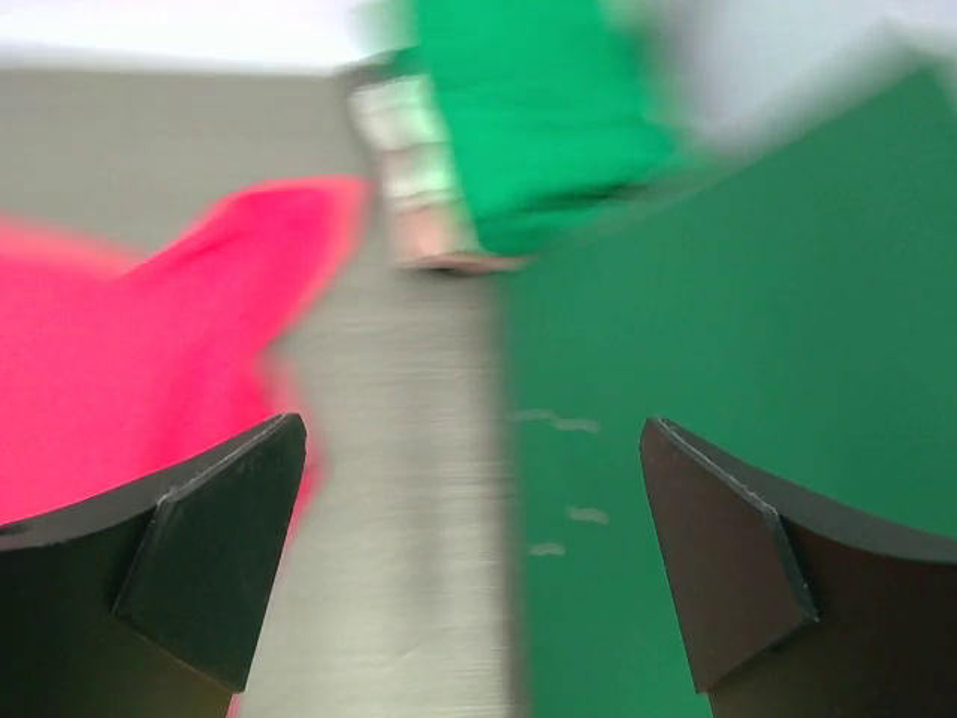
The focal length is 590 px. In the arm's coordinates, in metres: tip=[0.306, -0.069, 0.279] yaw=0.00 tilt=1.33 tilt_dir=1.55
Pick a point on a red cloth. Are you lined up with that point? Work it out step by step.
Red cloth: pixel (135, 365)
Going straight down, the gripper lands at: (439, 560)
Gap right in the image ≈ -0.224 m
Gap up in the image ≈ 0.129 m
Image right, in the arm's axes = (cos(yaw), sin(yaw)) = (cos(0.00), sin(0.00)) = (1.000, 0.000)
Image up, in the arm's axes = (-sin(yaw), cos(yaw)) = (0.000, 1.000)
Move = gap right * image right + gap up * image up = -0.224 * (1.000, 0.000) + 0.129 * (0.000, 1.000) = (-0.224, 0.129) m
Goal = tip + move = (0.306, -0.069) + (-0.224, 0.129) = (0.082, 0.060) m
Distance to move = sqrt((-0.224)^2 + 0.129^2) = 0.258 m
Lined up (within 0.02 m)? 0.258 >= 0.02, so no
